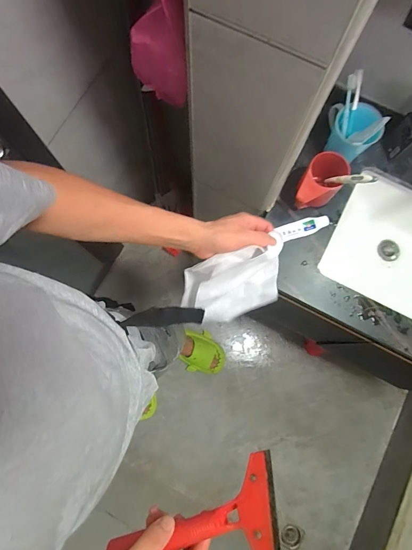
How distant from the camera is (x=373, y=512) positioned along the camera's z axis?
1.275m

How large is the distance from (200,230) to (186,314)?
0.155m

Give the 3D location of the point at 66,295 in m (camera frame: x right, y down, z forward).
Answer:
(-0.180, 0.026, 0.430)

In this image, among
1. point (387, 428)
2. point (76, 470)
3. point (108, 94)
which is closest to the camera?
point (76, 470)

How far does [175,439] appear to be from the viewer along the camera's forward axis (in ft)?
4.582

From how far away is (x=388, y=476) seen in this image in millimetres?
1288

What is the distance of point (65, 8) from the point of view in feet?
2.139

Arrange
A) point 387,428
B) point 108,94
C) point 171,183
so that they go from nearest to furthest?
1. point 108,94
2. point 171,183
3. point 387,428

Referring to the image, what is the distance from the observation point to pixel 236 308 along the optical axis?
0.583m

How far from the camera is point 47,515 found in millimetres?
302

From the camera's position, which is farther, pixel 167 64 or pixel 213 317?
pixel 213 317

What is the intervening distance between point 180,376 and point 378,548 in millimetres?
927

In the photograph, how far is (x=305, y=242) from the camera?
2.372 ft

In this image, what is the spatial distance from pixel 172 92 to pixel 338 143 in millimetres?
356

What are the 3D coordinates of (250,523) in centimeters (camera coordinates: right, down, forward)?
(4.3, 24.1, 32.5)

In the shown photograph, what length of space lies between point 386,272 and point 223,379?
80.6 cm

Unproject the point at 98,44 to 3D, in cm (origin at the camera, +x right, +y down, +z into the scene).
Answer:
(-25.1, -53.8, 78.1)

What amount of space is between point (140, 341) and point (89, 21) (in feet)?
2.275

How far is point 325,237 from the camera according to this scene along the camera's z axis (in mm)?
722

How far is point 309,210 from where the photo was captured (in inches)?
28.92

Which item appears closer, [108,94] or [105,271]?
[108,94]

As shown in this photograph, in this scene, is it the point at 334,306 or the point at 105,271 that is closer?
the point at 334,306

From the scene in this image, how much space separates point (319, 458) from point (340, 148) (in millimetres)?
1237
